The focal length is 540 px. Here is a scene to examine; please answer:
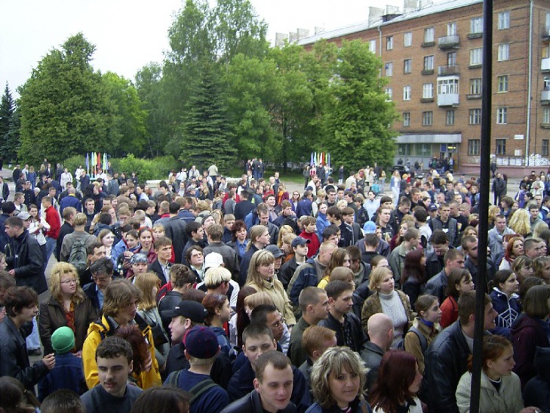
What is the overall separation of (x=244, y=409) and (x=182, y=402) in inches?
21.2

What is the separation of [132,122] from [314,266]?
67032mm

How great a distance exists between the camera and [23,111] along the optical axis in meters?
50.0

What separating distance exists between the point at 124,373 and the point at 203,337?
62 centimetres

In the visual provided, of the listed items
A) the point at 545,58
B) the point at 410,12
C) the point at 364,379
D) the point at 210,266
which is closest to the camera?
the point at 364,379

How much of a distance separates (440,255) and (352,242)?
2.54 meters

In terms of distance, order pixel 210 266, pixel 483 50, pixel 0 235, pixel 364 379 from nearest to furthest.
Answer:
pixel 483 50
pixel 364 379
pixel 210 266
pixel 0 235

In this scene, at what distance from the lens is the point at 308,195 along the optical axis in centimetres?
1399

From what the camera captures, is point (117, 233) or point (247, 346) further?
point (117, 233)

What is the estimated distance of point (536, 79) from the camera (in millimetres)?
48889

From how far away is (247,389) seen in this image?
4.13 m

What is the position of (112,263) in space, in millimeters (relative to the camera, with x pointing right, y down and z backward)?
(-1909, 675, -6330)

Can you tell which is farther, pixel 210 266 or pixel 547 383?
pixel 210 266

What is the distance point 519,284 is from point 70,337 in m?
5.04

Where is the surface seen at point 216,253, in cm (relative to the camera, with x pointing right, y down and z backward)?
(-81, 65, -742)

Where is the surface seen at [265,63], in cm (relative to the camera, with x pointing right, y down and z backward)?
(-87, -1267, -4750)

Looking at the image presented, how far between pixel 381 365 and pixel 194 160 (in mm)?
41216

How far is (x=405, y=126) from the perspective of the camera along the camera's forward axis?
195 feet

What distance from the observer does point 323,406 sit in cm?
367

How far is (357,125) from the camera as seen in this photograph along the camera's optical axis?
44.6 metres

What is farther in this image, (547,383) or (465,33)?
(465,33)

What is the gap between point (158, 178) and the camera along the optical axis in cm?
4057

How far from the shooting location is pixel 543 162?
47.9 metres
